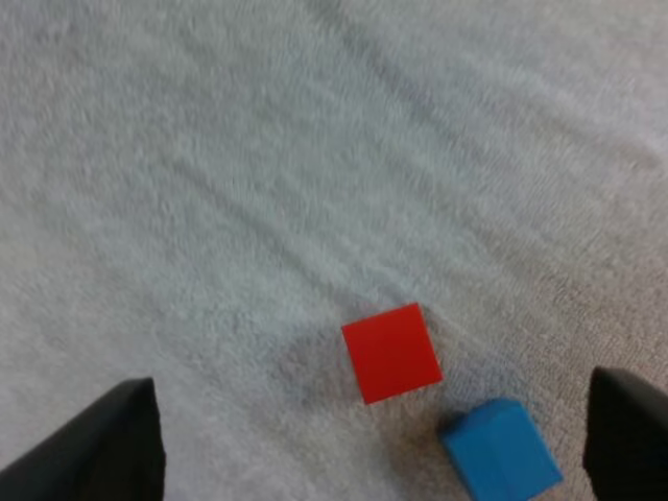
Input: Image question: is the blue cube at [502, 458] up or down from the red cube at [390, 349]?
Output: down
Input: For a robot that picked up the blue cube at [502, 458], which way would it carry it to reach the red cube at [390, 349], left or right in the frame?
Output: left
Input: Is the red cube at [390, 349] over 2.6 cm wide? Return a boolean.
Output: true
